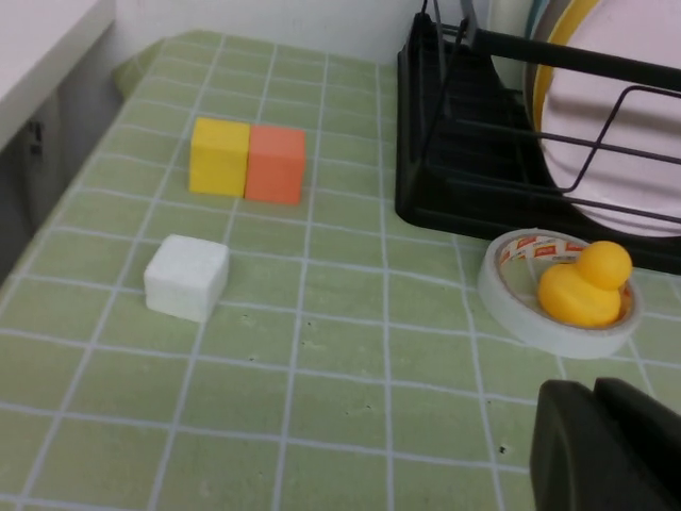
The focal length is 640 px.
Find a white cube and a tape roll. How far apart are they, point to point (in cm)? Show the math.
White cube: at (188, 276), depth ≈ 29.4 cm
Tape roll: at (511, 312), depth ≈ 33.0 cm
Gap in the image plane ≈ 15.8 cm
Depth gap = 33.0 - 29.4 = 3.6 cm
Distance = √(gap in the image plane² + depth gap²) = √(15.8² + 3.6²) = 16.2 cm
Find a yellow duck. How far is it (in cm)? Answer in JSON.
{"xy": [583, 283], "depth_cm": 33.8}
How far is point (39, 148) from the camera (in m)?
0.593
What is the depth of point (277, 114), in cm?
48.3
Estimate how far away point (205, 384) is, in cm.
27.9
